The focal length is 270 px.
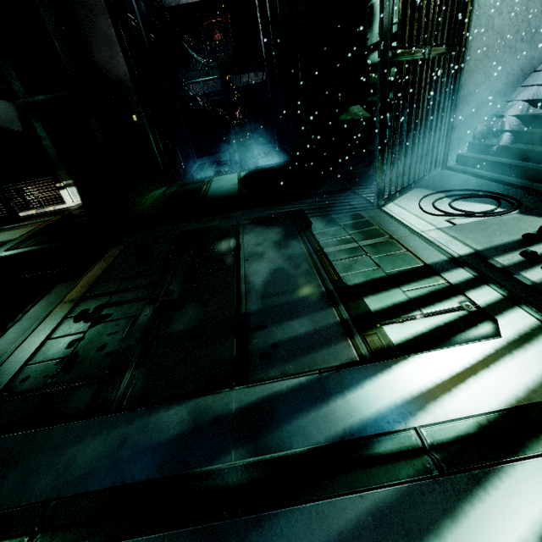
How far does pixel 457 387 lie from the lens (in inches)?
50.3

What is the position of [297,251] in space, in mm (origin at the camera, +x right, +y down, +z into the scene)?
(264, -189, 2684)

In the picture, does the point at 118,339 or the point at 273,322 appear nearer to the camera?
the point at 273,322

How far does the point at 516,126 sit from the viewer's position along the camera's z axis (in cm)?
355

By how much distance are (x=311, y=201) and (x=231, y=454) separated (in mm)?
3443

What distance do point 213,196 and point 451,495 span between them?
5036 mm

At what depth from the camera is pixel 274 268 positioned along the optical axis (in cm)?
249

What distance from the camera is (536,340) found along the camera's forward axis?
142 cm

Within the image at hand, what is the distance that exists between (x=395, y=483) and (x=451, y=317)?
1.04 metres

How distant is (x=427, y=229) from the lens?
104 inches

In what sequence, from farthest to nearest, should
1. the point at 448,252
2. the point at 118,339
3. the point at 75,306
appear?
the point at 75,306 → the point at 448,252 → the point at 118,339

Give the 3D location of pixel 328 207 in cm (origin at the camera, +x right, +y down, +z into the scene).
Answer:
(77, -85, 364)

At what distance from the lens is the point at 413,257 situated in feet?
7.49

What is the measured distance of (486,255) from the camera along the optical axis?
2133mm

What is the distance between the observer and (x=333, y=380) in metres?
1.42

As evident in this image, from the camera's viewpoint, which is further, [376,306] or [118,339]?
[118,339]

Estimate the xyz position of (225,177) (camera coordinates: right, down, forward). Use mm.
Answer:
(-1104, -2280, 6602)

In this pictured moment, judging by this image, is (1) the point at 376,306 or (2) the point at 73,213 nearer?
(1) the point at 376,306

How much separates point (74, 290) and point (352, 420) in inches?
114

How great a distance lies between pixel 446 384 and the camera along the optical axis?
1298 mm

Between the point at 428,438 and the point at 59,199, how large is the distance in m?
9.10

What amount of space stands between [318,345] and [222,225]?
2.52m

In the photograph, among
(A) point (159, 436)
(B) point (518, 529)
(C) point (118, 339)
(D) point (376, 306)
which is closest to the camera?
(B) point (518, 529)
